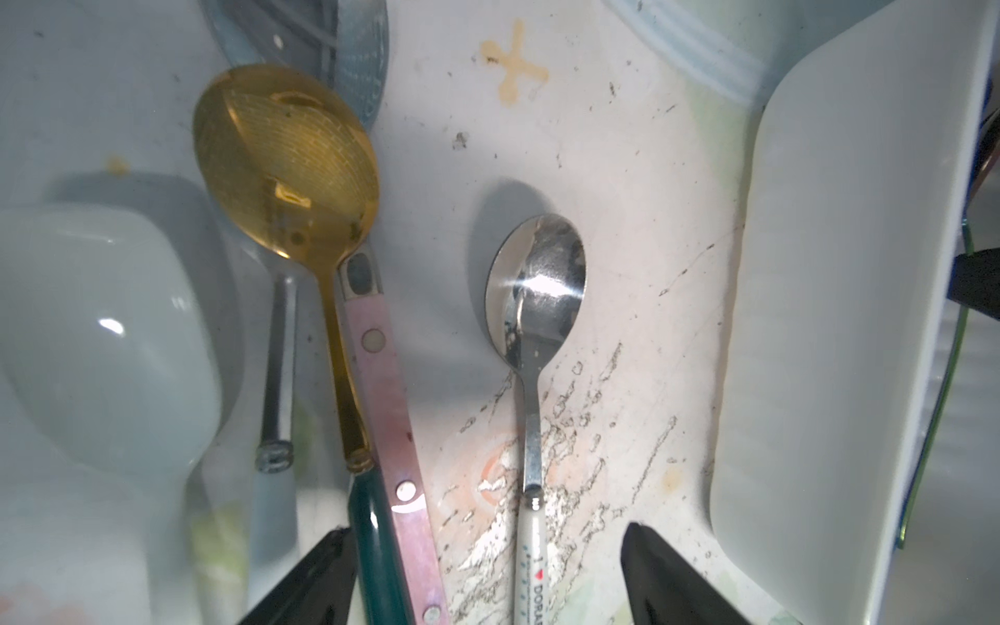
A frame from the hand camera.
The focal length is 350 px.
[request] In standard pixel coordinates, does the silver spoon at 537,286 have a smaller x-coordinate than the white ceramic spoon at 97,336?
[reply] no
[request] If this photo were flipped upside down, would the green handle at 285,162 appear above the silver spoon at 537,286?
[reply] no
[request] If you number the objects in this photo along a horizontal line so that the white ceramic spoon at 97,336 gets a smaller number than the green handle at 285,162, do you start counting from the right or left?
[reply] left
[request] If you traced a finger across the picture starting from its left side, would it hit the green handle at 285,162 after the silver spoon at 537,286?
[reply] no
